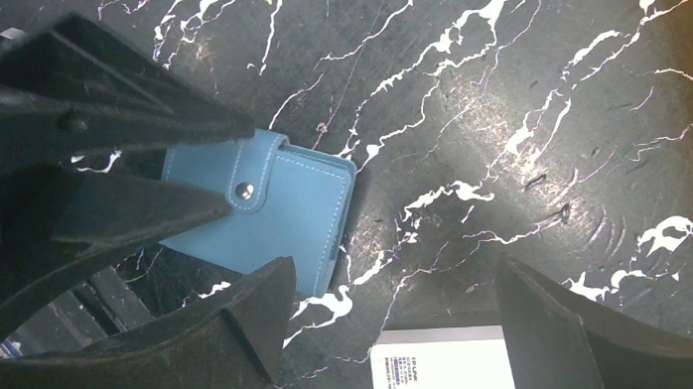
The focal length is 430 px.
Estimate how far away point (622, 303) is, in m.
0.229
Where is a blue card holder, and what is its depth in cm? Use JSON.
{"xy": [283, 183], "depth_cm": 22.8}
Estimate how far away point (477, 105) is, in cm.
23.2
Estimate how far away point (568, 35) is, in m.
0.222
